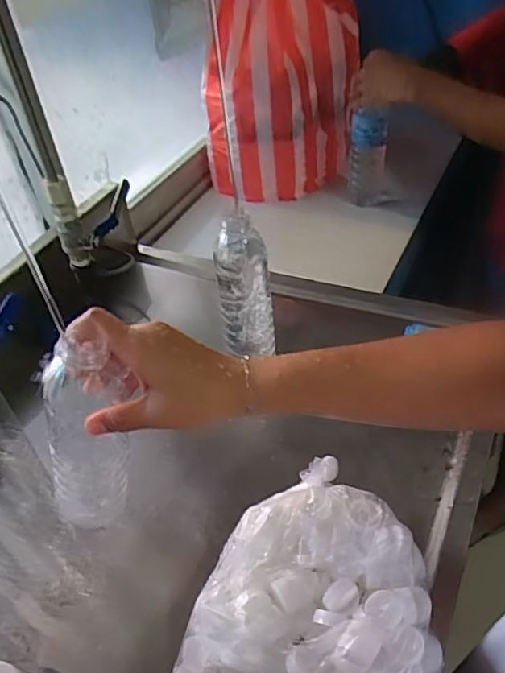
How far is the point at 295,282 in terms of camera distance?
34.25 inches

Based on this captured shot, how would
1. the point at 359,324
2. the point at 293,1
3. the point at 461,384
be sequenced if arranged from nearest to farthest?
the point at 461,384, the point at 359,324, the point at 293,1

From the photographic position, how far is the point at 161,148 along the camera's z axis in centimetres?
109.7

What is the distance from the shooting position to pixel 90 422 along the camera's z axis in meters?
0.42

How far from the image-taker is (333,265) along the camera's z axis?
1082mm

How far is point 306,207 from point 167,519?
0.71 metres

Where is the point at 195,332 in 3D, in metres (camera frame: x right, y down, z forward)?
(-0.086, 0.011, 0.962)

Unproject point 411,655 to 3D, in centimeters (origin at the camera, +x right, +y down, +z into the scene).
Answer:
(12.7, 25.4, 39.3)

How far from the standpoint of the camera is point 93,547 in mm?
539

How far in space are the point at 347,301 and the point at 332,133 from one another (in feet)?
1.47

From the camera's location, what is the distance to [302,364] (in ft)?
1.37

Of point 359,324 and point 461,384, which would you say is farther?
point 359,324

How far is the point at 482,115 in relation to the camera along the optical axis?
2.754 feet

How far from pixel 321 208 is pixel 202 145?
247 mm

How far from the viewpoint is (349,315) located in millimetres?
824

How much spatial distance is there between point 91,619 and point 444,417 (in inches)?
14.69

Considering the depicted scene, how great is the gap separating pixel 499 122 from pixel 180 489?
657 mm

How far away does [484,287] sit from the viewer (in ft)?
4.15

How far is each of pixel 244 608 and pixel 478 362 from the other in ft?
0.87

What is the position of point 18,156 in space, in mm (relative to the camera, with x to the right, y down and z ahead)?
(-299, -215, 859)

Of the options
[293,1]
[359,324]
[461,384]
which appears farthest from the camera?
[293,1]
